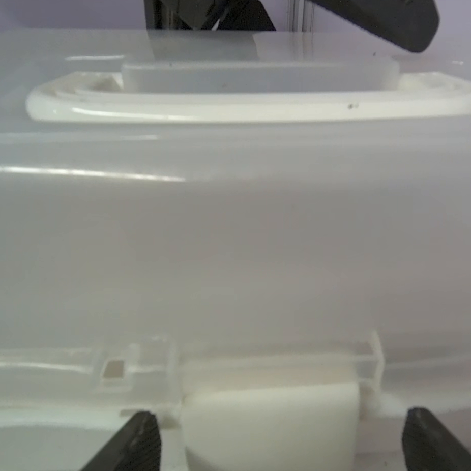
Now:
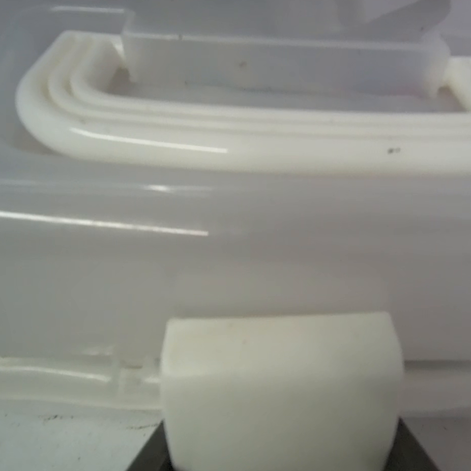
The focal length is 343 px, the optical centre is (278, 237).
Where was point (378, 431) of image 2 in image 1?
moved
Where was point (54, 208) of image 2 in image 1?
moved
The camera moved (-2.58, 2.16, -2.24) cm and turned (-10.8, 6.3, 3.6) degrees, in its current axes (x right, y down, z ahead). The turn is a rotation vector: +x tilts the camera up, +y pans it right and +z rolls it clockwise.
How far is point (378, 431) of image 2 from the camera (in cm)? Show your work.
In image 1: it moved, so can't triangulate
Depth ≈ 7.0 cm
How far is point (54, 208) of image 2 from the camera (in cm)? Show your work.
In image 1: it moved, so can't triangulate
Depth ≈ 6.2 cm
